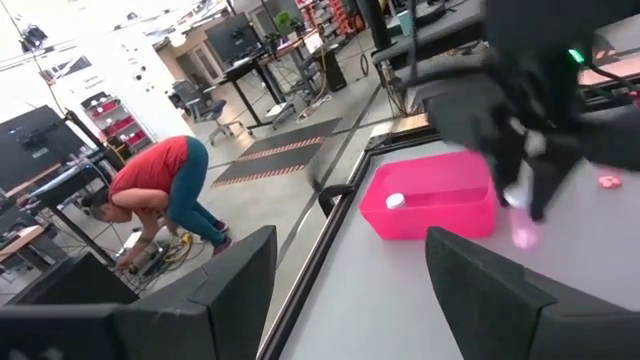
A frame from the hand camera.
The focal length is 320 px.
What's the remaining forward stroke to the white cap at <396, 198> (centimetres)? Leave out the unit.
34.4
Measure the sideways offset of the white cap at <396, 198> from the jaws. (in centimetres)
9.7 to the right
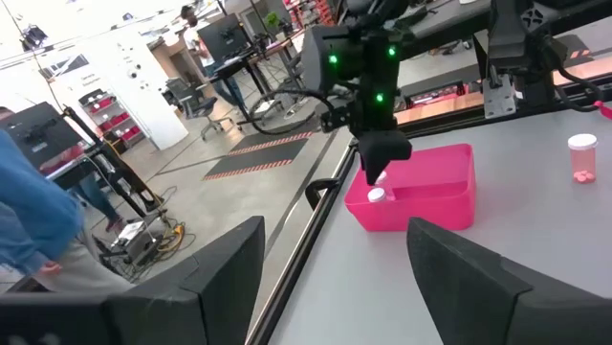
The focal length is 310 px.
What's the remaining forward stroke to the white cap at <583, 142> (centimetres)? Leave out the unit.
26.9
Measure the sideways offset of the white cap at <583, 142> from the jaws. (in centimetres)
32.4 to the right
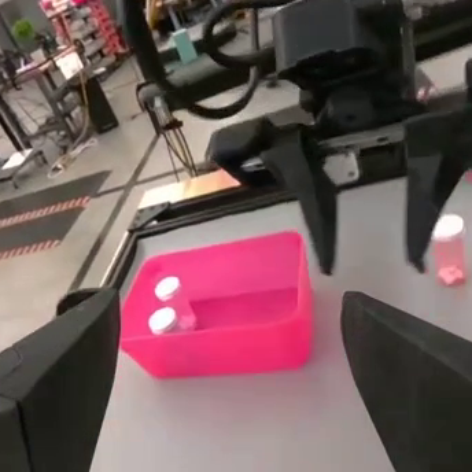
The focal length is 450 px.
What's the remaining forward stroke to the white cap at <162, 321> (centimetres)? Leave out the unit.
26.8
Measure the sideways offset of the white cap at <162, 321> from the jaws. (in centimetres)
3.9 to the left
